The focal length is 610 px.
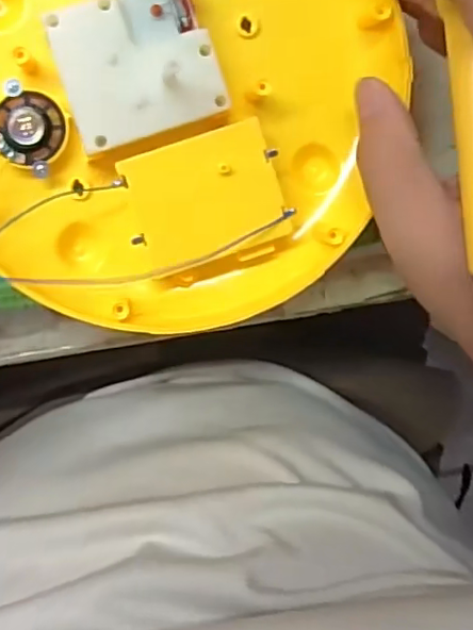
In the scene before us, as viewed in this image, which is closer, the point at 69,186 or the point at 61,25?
the point at 61,25

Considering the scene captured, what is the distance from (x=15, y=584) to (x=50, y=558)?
0.053 feet

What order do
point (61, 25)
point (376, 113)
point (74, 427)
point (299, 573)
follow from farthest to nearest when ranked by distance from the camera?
1. point (74, 427)
2. point (299, 573)
3. point (376, 113)
4. point (61, 25)

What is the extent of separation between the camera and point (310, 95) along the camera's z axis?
24.2 cm

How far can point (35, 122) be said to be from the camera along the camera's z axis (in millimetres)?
214

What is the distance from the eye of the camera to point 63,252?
0.243 m

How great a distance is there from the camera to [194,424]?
1.057 feet

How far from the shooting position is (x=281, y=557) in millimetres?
266

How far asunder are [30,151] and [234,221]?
3.26 inches

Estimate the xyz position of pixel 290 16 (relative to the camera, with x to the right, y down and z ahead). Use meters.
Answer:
(0.022, -0.120, 0.233)

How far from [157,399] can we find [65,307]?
0.389 feet

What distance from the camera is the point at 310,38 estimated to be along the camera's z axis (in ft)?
0.773

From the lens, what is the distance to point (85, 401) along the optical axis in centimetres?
34.3

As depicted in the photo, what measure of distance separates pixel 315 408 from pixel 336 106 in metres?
0.174

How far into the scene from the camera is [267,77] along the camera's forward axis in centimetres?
24.0

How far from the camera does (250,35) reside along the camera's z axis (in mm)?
234

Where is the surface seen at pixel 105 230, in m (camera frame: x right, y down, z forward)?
(-0.052, -0.034, 0.239)

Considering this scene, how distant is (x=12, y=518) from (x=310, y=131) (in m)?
0.218

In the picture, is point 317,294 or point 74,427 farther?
point 74,427

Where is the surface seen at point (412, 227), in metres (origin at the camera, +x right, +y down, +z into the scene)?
(0.063, -0.033, 0.229)

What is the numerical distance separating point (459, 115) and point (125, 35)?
0.117 m

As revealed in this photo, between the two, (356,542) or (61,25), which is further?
(356,542)

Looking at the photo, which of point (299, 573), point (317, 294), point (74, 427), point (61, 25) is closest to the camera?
point (61, 25)
